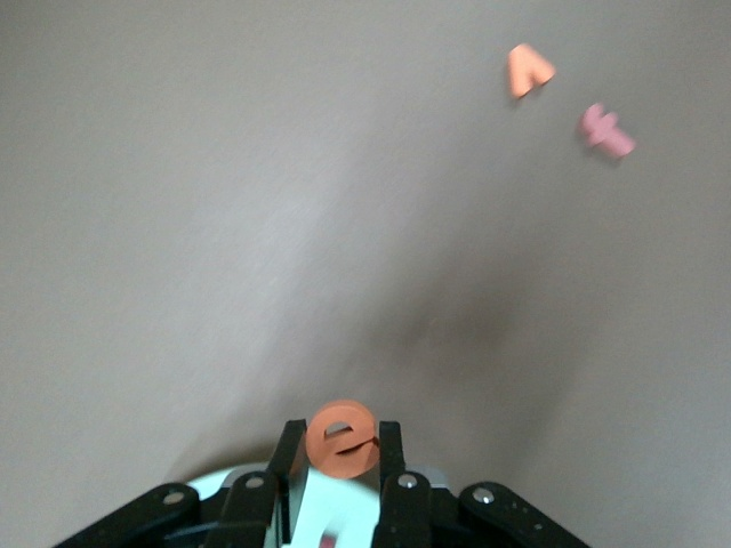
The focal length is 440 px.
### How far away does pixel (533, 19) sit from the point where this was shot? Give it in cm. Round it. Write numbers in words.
twenty-four centimetres

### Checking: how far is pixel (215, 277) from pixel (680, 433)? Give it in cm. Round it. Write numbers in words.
twenty-eight centimetres

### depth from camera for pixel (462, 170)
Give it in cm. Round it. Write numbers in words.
twenty-five centimetres

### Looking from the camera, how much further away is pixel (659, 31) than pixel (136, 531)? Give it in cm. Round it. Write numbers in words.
fifteen centimetres

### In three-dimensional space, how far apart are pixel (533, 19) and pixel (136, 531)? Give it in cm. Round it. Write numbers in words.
twenty-nine centimetres

